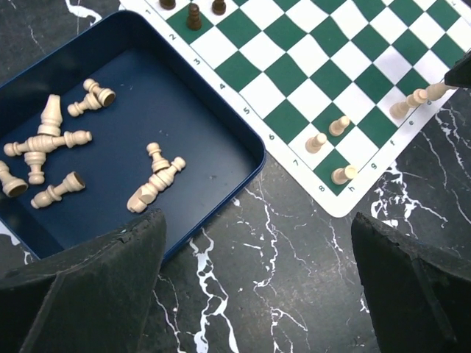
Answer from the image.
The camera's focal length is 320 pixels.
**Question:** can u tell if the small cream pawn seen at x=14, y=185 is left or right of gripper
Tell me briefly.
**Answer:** Left, as far as I can tell.

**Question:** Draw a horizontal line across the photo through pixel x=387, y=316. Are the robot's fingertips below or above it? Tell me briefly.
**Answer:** In the photo, the robot's fingertips are above pixel x=387, y=316.

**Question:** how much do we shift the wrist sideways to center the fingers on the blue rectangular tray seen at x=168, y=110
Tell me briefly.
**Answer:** 9.1 centimeters left, more or less.

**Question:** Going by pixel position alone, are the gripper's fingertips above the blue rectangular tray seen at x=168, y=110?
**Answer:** No.

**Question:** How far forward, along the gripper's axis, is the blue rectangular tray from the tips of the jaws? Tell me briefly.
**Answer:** 17.1 centimeters from the fingertips.

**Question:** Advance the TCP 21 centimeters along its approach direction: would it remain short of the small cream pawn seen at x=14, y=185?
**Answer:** no

